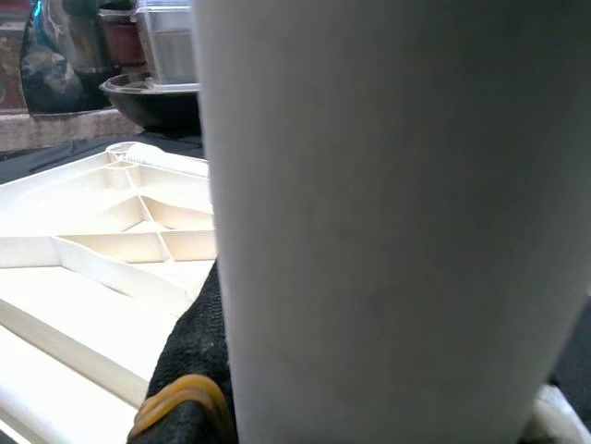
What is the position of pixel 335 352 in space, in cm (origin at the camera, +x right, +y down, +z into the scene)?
(0.6, 2.0, 5.7)

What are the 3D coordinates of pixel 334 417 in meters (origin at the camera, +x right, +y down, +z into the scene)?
(0.006, 0.032, 0.061)

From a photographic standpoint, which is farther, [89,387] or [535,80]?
[89,387]

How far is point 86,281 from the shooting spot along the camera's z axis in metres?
0.26

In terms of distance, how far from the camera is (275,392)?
0.06 meters

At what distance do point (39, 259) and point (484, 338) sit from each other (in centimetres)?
32.2

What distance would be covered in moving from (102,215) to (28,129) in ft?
2.40

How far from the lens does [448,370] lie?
0.06 meters

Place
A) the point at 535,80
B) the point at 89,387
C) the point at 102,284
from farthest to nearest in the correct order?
1. the point at 102,284
2. the point at 89,387
3. the point at 535,80

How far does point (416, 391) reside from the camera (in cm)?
5.7

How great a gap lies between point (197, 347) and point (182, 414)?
1.1 cm

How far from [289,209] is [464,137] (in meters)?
0.02

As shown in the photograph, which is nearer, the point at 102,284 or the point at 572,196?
the point at 572,196

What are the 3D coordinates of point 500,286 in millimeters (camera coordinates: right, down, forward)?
(27, 9, 51)

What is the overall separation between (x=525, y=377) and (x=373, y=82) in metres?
0.05

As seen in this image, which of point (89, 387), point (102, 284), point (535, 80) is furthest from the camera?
point (102, 284)

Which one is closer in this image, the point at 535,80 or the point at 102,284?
the point at 535,80

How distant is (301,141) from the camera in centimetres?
4.8

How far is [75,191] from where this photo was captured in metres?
0.41

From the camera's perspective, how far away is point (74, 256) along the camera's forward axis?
11.00 inches

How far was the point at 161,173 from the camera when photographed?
1.439 feet

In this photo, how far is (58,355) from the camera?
20.8cm
